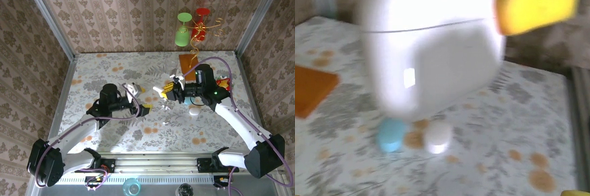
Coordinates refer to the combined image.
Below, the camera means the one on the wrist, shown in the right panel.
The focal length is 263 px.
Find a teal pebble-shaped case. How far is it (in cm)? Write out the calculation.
Location: (391, 135)
Opposite edges: (378, 131), (403, 139)
Size in the image = sqrt((403 - 378)^2 + (139 - 131)^2) = 26 px
Actual size ≈ 4.1 cm
Distance from the camera = focal length * actual size / size in the image = 263 * 4.1 / 26 = 41.5 cm
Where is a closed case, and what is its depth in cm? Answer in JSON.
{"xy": [424, 43], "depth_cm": 7.1}
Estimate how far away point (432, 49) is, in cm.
7.3
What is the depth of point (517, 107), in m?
0.519
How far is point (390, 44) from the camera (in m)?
0.067
